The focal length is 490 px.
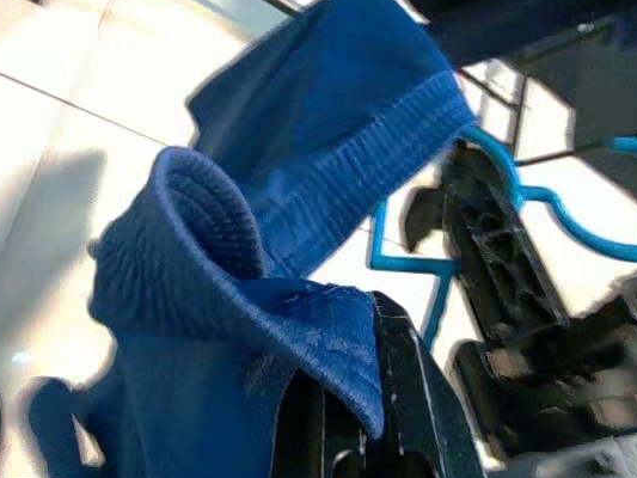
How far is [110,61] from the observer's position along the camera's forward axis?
0.792 m

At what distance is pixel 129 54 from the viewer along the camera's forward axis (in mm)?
807

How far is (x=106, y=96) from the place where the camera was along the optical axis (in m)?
0.790

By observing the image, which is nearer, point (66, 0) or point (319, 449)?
point (319, 449)

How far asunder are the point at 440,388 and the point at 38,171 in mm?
810

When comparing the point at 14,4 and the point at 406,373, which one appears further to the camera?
the point at 14,4

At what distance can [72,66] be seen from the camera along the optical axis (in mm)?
761

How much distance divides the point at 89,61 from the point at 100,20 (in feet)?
0.239

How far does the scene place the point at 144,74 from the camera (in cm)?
82.1

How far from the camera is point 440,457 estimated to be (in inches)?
2.56

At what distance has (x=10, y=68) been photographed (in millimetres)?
718

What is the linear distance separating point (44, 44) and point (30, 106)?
100 mm

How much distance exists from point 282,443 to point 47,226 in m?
0.793

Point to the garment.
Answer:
(293, 317)

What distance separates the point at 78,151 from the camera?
0.770 meters

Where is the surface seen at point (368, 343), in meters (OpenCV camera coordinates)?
(0.008, 0.017, 0.079)

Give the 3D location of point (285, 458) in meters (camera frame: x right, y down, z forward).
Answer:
(-0.005, 0.030, 0.067)
